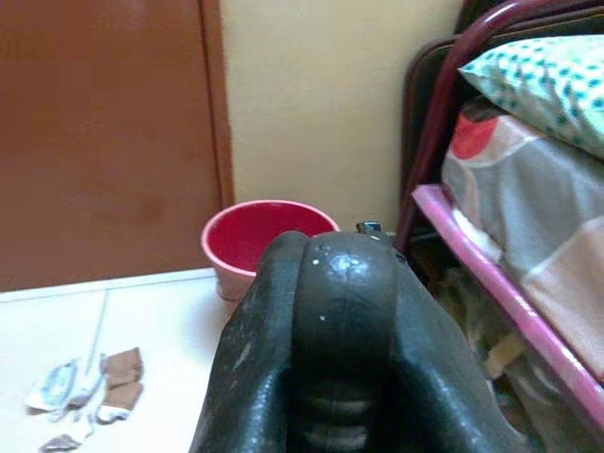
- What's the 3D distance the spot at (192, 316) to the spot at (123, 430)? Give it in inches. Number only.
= 10.9
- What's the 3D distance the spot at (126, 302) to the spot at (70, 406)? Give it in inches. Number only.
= 10.3
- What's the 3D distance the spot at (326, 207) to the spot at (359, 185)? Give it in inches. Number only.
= 4.2
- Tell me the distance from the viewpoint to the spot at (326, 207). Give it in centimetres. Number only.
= 104.4
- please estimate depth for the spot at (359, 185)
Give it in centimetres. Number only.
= 102.4
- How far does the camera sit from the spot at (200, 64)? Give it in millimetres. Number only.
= 788
